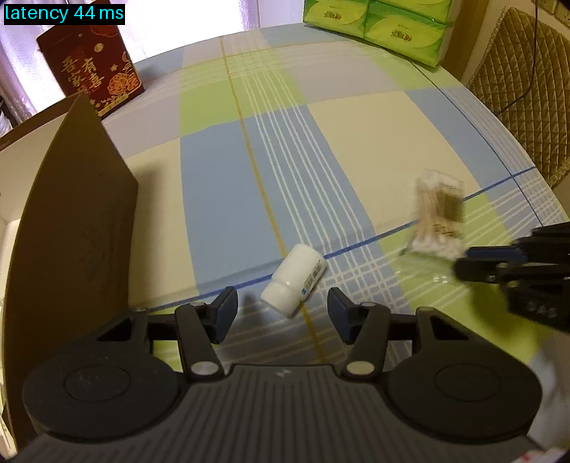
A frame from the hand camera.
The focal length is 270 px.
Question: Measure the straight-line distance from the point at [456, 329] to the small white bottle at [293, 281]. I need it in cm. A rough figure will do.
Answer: About 11 cm

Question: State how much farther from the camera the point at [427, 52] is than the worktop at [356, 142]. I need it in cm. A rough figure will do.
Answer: About 6 cm

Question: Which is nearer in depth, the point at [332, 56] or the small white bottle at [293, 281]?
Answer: The small white bottle at [293, 281]

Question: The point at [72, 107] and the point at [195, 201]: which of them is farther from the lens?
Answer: The point at [195, 201]

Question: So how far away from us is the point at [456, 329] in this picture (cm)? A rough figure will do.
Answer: About 7 cm

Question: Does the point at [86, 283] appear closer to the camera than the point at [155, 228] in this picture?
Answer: Yes

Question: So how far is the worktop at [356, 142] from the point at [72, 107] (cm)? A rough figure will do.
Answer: About 25 cm

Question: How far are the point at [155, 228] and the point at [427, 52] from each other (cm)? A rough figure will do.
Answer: About 46 cm

